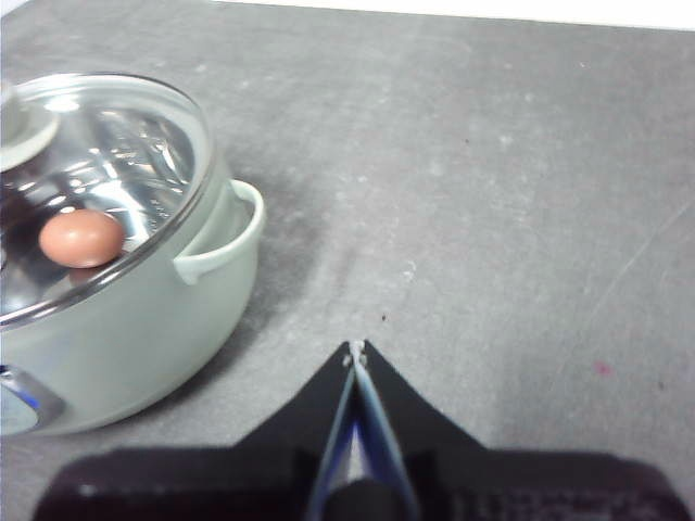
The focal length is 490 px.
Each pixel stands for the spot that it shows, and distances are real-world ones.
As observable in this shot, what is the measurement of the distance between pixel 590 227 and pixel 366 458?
378 mm

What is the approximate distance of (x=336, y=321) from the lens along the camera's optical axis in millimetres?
385

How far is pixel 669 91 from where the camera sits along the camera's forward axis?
1.780ft

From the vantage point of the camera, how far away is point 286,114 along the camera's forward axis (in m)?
0.57

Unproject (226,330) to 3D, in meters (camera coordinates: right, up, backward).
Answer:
(-0.091, -0.050, -0.344)

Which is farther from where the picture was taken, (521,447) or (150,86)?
(150,86)

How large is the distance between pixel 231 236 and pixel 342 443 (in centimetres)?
22.9

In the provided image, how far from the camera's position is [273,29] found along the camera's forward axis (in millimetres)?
709

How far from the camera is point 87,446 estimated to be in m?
0.33

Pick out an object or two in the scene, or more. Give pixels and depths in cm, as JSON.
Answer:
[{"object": "pot", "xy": [141, 326], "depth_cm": 27.8}]

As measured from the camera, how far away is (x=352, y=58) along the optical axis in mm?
640

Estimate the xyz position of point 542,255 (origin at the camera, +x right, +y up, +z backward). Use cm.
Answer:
(15.5, 0.3, -41.0)

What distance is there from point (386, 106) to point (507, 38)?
0.702 ft

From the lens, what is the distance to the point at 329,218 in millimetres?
456

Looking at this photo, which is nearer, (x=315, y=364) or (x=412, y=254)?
(x=315, y=364)

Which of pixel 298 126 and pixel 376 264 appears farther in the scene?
pixel 298 126

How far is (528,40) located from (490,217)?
328 millimetres

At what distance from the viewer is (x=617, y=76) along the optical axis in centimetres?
56.7
